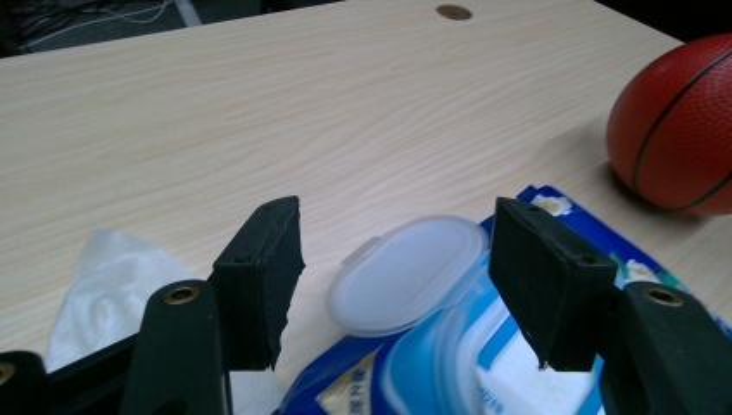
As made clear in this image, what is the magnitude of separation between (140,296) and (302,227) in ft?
0.343

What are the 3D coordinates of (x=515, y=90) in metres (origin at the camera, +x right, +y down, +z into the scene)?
(0.158, -0.124, 0.396)

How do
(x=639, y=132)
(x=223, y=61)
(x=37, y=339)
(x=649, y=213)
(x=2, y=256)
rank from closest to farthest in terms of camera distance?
(x=37, y=339), (x=2, y=256), (x=639, y=132), (x=649, y=213), (x=223, y=61)

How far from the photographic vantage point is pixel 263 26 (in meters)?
0.438

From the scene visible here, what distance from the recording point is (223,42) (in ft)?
1.336

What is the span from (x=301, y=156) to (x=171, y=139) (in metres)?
0.107

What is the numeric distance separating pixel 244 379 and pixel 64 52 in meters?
0.381

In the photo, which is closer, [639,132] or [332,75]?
[639,132]

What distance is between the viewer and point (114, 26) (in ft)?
5.197

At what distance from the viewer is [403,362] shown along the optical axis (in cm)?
13.9

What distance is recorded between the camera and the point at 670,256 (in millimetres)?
270

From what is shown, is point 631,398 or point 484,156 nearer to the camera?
point 631,398

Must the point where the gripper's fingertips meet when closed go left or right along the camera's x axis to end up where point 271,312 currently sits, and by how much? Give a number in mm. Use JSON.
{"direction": "left", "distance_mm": 29}

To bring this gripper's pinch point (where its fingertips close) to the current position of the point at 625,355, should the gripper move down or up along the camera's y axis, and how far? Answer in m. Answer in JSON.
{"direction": "down", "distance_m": 0.018}

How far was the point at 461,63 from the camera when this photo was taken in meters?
0.423

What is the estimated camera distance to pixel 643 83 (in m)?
0.270

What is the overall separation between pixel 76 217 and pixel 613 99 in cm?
50.2

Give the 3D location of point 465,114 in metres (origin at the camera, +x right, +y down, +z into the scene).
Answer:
(0.095, -0.089, 0.359)

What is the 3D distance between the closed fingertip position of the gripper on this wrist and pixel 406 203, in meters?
0.169

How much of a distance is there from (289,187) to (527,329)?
0.223 meters

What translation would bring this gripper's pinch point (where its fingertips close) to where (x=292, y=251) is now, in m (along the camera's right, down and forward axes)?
(-0.028, 0.003, -0.021)

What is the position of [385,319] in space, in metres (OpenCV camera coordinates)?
(0.009, 0.048, 0.162)

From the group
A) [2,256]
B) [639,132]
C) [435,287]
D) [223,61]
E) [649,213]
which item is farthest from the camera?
[223,61]

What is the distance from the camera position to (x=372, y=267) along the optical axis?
0.647 feet

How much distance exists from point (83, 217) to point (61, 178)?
0.149 ft

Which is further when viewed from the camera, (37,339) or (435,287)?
(37,339)

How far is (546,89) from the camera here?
40.3 centimetres
